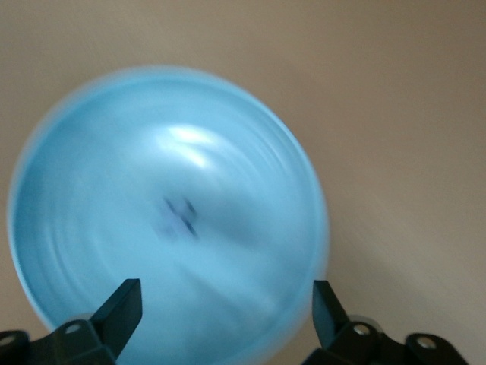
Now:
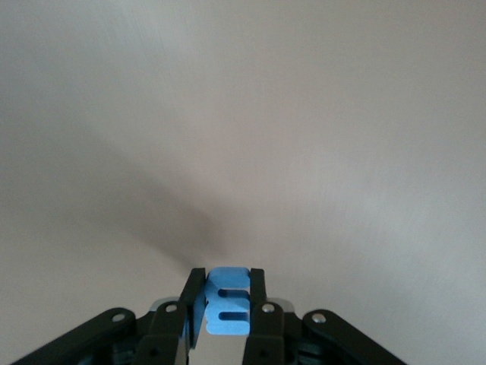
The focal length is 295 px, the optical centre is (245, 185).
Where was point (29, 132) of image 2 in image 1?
out of view
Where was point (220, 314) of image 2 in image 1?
moved
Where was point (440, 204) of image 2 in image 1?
out of view
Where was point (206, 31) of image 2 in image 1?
out of view
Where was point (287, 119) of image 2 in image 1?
out of view
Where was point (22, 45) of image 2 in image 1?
out of view
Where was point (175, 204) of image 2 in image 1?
out of view
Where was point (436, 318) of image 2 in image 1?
out of view
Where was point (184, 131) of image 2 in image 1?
out of view
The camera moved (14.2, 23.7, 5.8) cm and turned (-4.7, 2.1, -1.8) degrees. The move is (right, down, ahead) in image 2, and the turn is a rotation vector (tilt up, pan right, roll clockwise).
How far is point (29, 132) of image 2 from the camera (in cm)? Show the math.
Match in image 1: out of view, so can't triangulate
Depth ≈ 18.5 cm
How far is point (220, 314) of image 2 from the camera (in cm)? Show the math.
Match in image 1: it moved, so can't triangulate
Depth ≈ 15.2 cm
